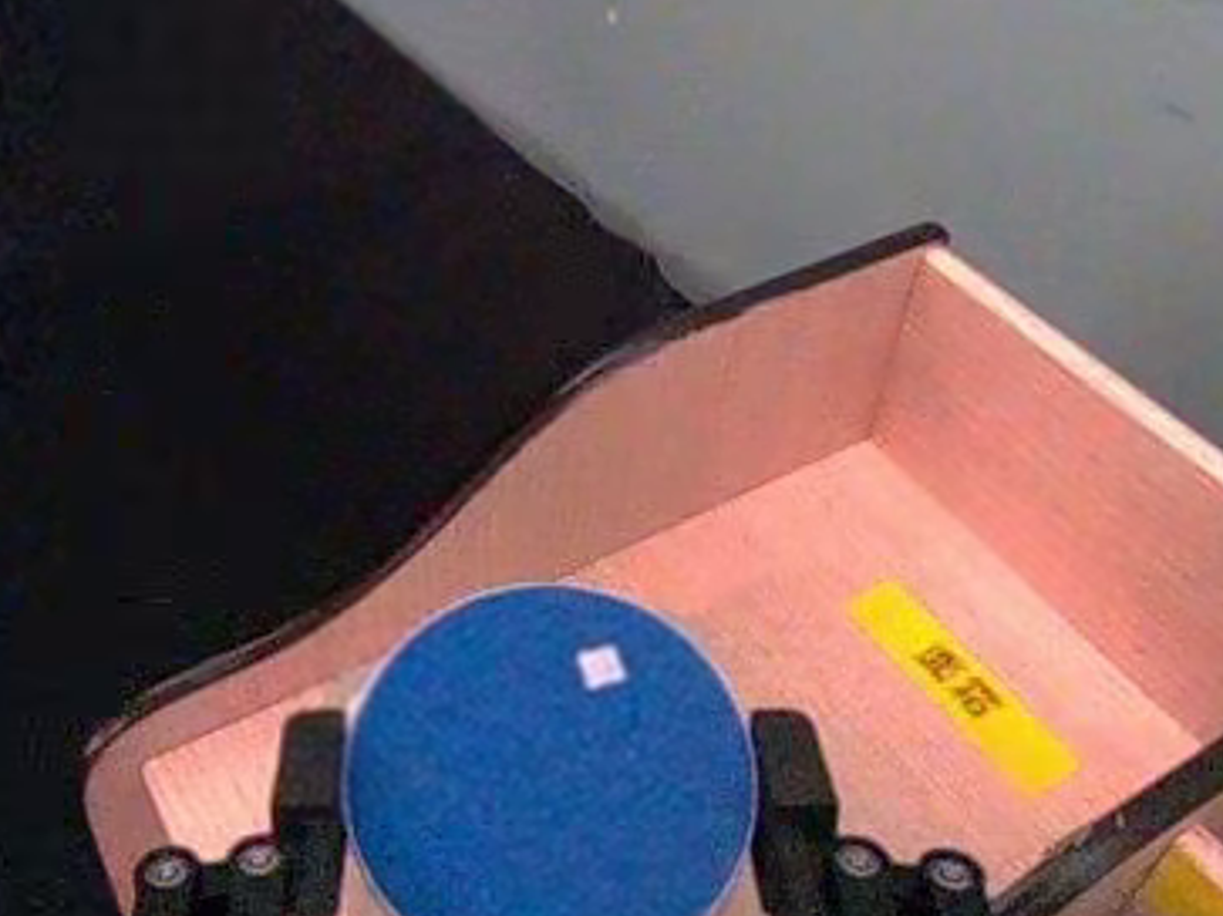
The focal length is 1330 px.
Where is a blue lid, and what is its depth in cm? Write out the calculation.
Location: (550, 779)
Opposite edges: (345, 786), (753, 786)
Size in the image = 753 - 345 = 408 px
Actual size ≈ 4.6 cm
Distance from the camera = focal length × actual size / size in the image = 1330 × 4.6 / 408 = 15.0 cm
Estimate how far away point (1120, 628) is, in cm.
25.1
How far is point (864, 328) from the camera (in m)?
0.272
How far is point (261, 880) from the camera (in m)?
0.135
